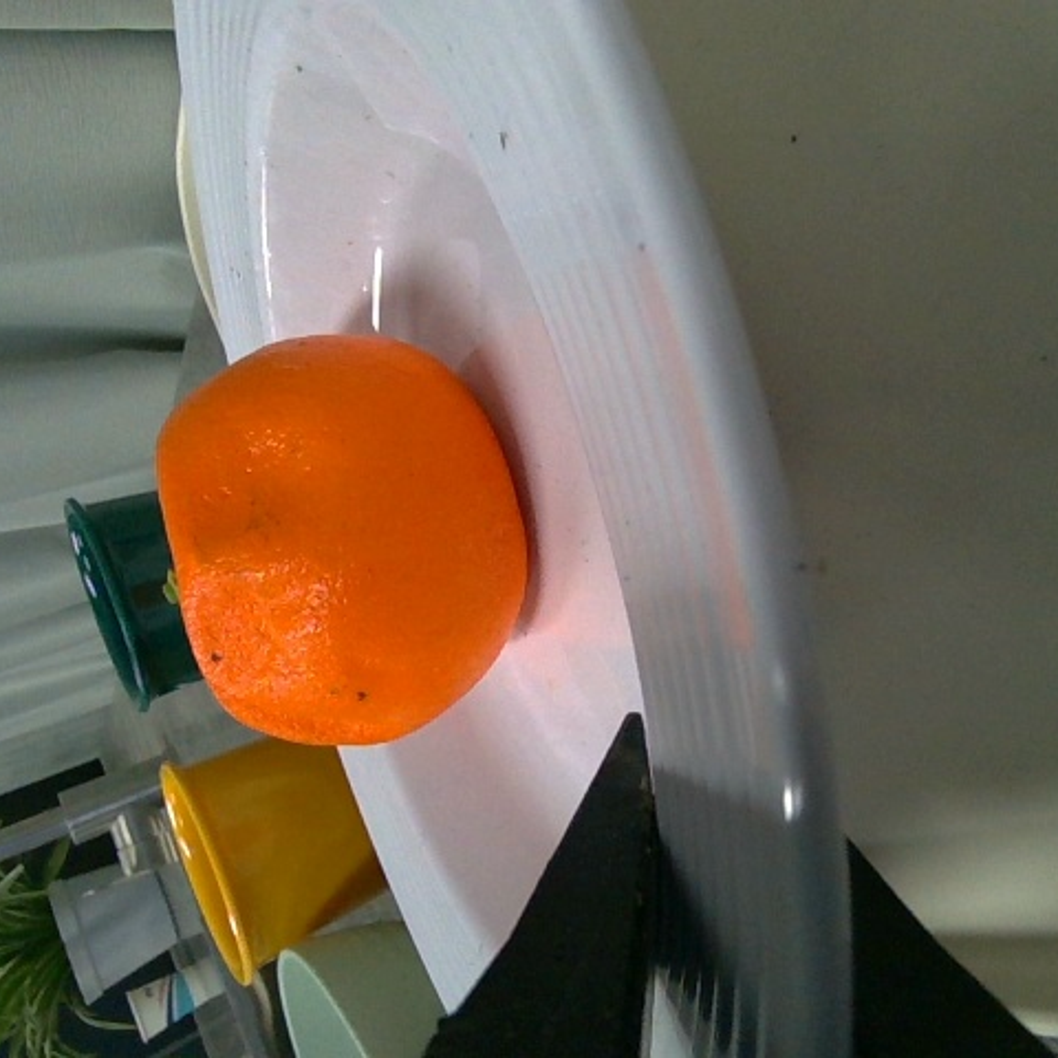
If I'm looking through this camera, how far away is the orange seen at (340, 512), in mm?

128 mm

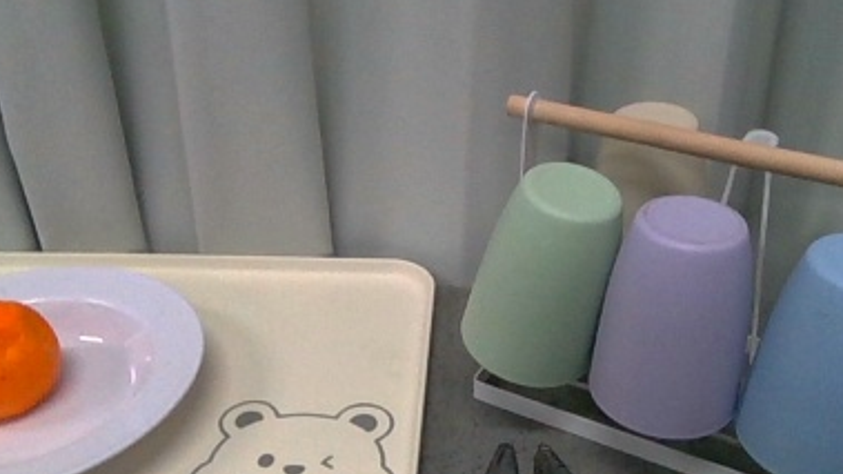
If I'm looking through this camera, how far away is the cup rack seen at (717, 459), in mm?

491 mm

